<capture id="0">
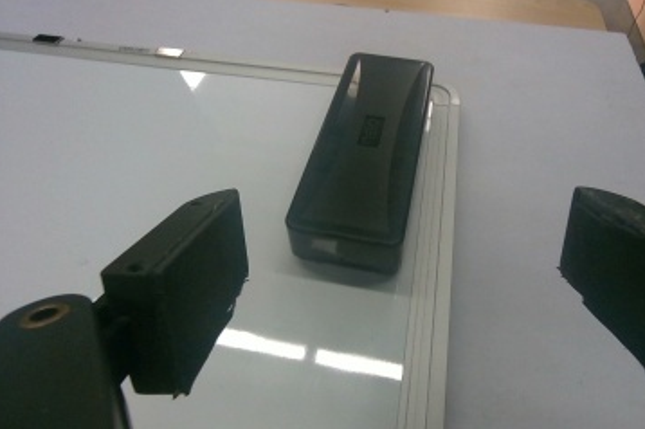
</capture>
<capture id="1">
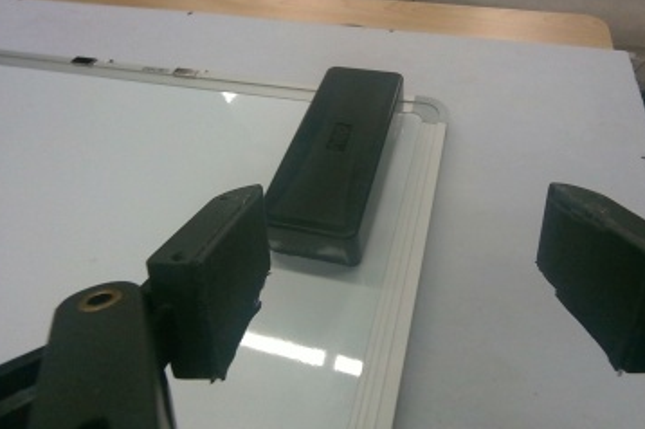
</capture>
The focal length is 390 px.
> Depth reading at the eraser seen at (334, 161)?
20.2 centimeters
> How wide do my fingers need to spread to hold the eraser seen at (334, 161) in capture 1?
5.0 centimeters
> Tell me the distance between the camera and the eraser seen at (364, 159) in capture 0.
18.1 centimeters
